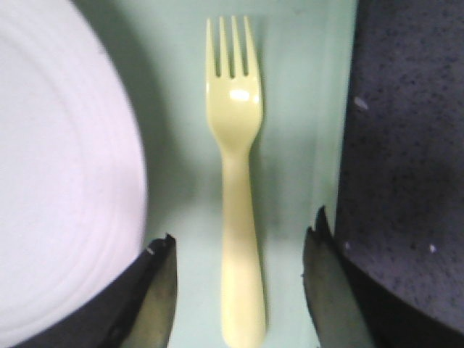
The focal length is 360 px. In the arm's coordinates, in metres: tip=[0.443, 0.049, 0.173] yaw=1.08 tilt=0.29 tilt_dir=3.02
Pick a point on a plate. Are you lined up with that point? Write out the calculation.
Plate: pixel (73, 199)
Going straight down, the gripper lands at: (249, 223)
Gap right in the picture ≈ -0.086 m
Gap up in the picture ≈ 0.013 m
Picture right, in the arm's axes = (cos(yaw), sin(yaw)) = (cos(1.08), sin(1.08)) = (0.471, 0.882)
Picture up, in the arm's axes = (-sin(yaw), cos(yaw)) = (-0.882, 0.471)
Move = gap right · picture right + gap up · picture up = -0.086 · (0.471, 0.882) + 0.013 · (-0.882, 0.471) = (-0.052, -0.070) m
New position = tip + move = (0.443, 0.049) + (-0.052, -0.070) = (0.391, -0.021) m
Length of the move = √((-0.052)² + (-0.070)²) = 0.087 m
Lined up (within 0.02 m)? 0.087 ≥ 0.02, so no
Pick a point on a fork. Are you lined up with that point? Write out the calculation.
Fork: pixel (234, 101)
Going straight down, the gripper lands at: (249, 223)
Gap right in the picture ≈ -0.006 m
Gap up in the picture ≈ 0.057 m
Picture right, in the arm's axes = (cos(yaw), sin(yaw)) = (cos(1.08), sin(1.08)) = (0.471, 0.882)
Picture up, in the arm's axes = (-sin(yaw), cos(yaw)) = (-0.882, 0.471)
Move = gap right · picture right + gap up · picture up = -0.006 · (0.471, 0.882) + 0.057 · (-0.882, 0.471) = (-0.053, 0.022) m
New position = tip + move = (0.443, 0.049) + (-0.053, 0.022) = (0.390, 0.071) m
Length of the move = √((-0.053)² + 0.022²) = 0.057 m
Lined up (within 0.02 m)? 0.057 ≥ 0.02, so no
